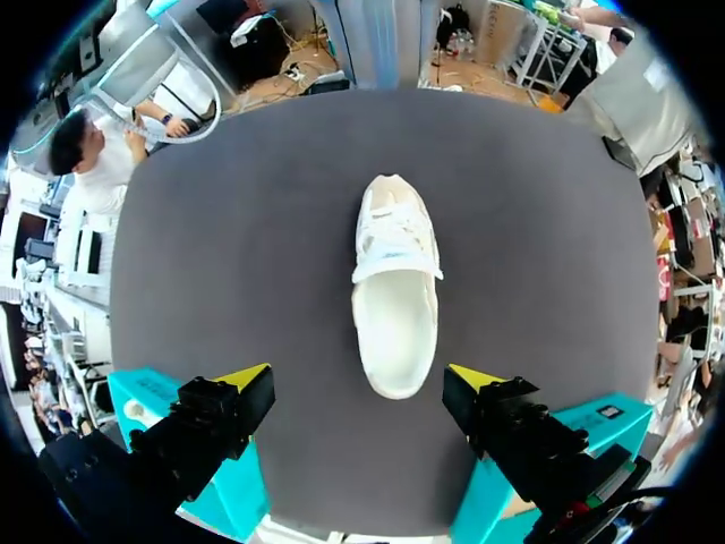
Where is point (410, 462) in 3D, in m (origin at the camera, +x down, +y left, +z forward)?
(0.309, -0.084, 0.306)

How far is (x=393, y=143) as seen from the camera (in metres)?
0.366

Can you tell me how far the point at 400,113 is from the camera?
0.372 meters

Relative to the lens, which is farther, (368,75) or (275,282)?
(368,75)

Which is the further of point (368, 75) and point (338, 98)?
point (368, 75)

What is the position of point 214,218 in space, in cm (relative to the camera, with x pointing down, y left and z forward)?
(-11.8, 28.8, 40.2)

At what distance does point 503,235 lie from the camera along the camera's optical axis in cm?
32.5

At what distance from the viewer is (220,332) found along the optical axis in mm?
376

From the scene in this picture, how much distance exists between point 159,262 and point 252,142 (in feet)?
1.157

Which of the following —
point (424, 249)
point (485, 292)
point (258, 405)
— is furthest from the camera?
point (485, 292)

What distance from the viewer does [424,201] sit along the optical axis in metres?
0.349

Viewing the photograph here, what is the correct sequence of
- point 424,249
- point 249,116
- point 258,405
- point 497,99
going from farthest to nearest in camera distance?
point 249,116, point 497,99, point 424,249, point 258,405

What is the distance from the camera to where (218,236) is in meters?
0.396

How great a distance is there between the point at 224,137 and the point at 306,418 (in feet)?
2.009

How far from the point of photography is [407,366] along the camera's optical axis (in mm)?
244

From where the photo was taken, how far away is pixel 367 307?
24.7cm

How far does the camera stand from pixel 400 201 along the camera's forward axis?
0.278 metres

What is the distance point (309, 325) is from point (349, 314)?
0.064 metres

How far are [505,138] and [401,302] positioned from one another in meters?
0.385

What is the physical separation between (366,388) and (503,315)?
23.4cm

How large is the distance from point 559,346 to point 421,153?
1.329ft

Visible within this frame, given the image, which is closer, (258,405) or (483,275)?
(258,405)

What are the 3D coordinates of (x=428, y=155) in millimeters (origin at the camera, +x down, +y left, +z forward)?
(-205, -115, 356)
